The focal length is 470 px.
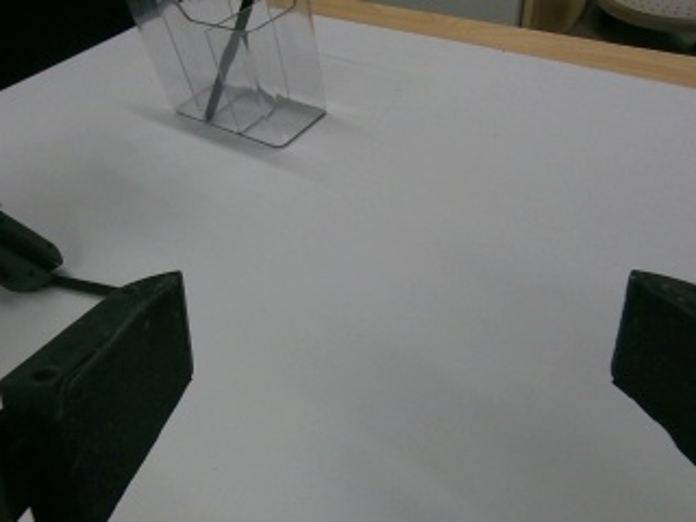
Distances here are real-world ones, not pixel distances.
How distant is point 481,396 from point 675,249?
0.138 metres

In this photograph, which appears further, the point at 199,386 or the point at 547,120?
the point at 547,120

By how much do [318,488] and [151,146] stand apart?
0.293 metres

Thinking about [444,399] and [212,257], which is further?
[212,257]

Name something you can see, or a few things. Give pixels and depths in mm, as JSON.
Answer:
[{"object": "holder", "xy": [279, 75], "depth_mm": 318}]

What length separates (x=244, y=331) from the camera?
9.56 inches

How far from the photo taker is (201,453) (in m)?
0.203

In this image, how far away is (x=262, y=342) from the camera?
0.238 meters

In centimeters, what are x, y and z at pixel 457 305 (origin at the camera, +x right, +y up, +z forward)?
(5.6, -2.3, 23.8)

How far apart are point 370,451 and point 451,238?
0.421ft

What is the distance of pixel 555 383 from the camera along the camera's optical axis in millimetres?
204

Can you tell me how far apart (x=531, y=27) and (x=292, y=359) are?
1.505m

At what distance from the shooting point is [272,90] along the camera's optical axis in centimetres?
32.0

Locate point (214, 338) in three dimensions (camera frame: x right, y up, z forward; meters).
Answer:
(-0.068, -0.039, 0.242)

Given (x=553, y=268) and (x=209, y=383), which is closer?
(x=209, y=383)

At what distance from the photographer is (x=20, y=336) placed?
0.848 ft

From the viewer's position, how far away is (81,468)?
0.061 meters

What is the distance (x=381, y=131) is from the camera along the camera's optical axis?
0.348m
